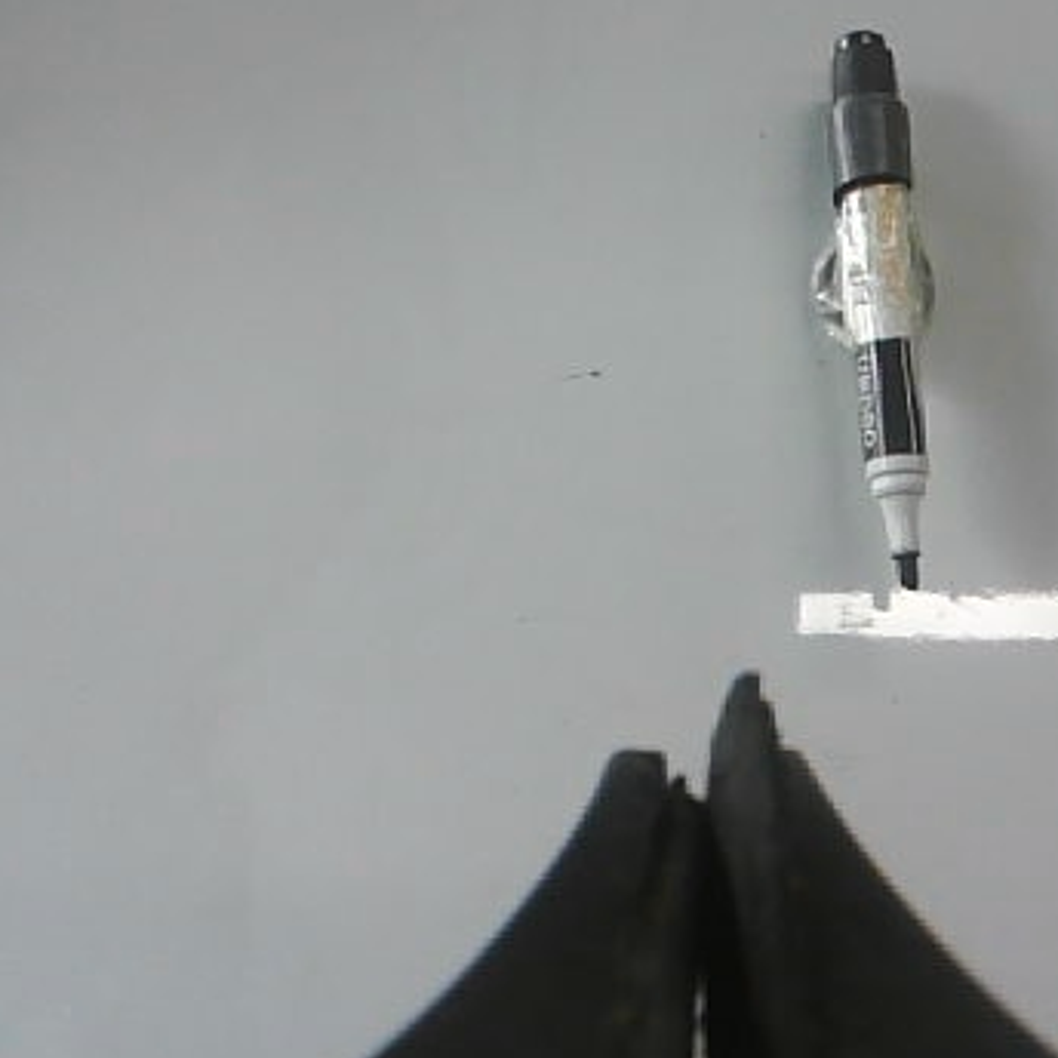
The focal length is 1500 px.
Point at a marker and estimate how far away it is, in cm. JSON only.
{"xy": [881, 306], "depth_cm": 35.1}
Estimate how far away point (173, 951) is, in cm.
35.0
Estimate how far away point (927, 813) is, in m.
0.36
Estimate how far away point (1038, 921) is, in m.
0.35
